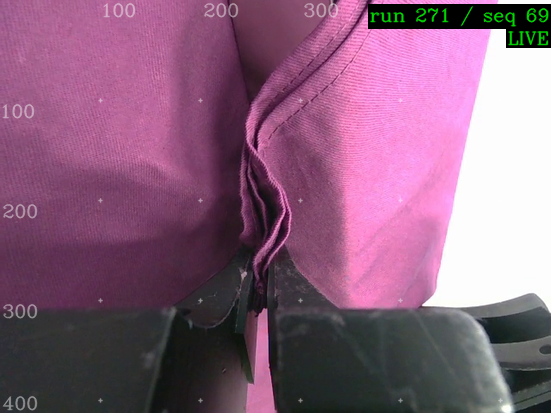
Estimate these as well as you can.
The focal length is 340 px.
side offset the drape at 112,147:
Left by 4.1 centimeters
